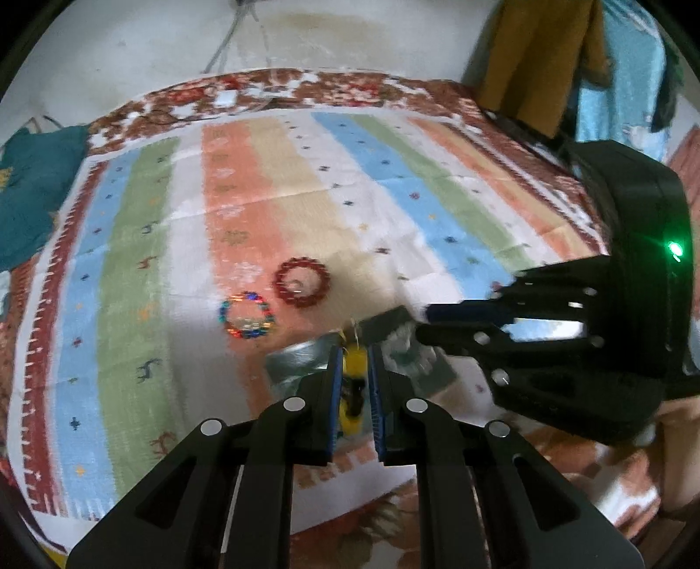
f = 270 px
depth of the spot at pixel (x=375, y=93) about 83.4 centimeters
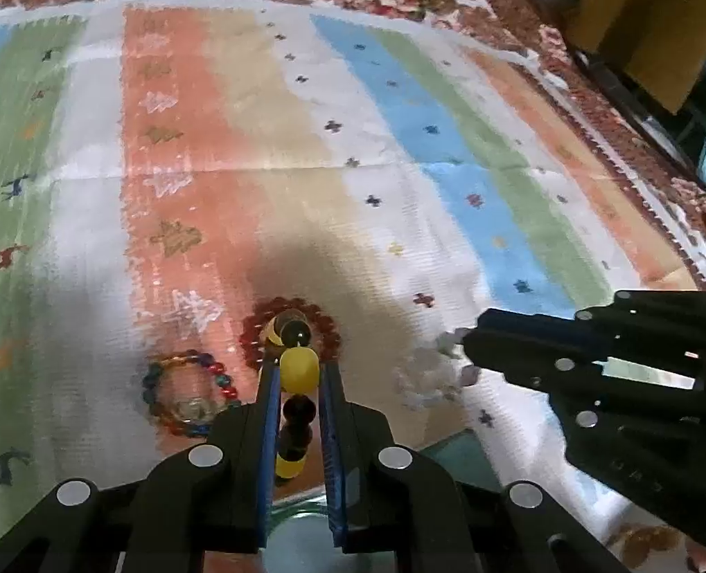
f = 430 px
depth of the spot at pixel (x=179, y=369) about 25.8 centimeters
